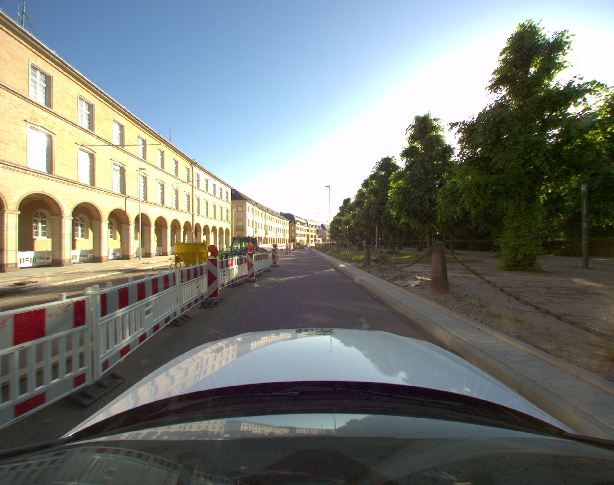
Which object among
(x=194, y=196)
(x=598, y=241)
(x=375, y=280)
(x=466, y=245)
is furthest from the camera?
(x=466, y=245)

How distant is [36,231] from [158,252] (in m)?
11.0

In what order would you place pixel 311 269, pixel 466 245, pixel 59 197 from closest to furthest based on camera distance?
pixel 311 269 → pixel 59 197 → pixel 466 245

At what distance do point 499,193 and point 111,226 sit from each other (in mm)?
32090

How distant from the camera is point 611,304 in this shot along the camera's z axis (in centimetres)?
444

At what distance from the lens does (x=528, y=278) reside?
755cm

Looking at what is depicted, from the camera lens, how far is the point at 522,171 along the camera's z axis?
8.96 metres

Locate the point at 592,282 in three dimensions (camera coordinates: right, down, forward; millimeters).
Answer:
(8246, 1200, 6742)

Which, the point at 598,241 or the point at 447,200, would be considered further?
the point at 598,241

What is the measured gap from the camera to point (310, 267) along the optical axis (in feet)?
46.2

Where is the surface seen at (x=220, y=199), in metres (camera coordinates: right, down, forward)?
(-17.69, -7.98, 44.61)

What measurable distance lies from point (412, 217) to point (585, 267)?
859 centimetres

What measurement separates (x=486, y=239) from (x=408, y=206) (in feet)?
97.0

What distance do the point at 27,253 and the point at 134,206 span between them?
9.13 metres

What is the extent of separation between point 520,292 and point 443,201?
21.8 ft

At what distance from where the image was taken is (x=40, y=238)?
17.3 m

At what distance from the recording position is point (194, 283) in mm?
5397

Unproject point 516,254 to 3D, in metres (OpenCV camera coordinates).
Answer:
(8.82, 0.57, 9.90)

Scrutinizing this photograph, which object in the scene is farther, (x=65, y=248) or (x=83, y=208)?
(x=83, y=208)

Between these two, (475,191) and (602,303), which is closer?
(602,303)

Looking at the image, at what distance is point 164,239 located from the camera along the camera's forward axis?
91.3ft

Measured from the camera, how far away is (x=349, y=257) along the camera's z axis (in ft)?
53.3

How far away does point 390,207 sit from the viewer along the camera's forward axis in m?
18.5
